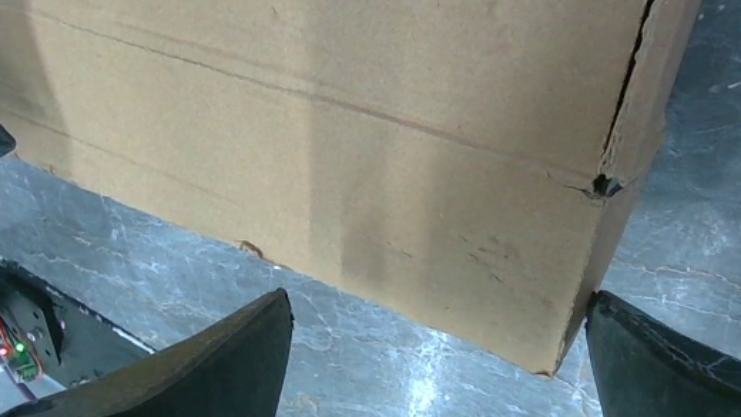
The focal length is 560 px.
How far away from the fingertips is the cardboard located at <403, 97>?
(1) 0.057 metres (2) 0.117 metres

1

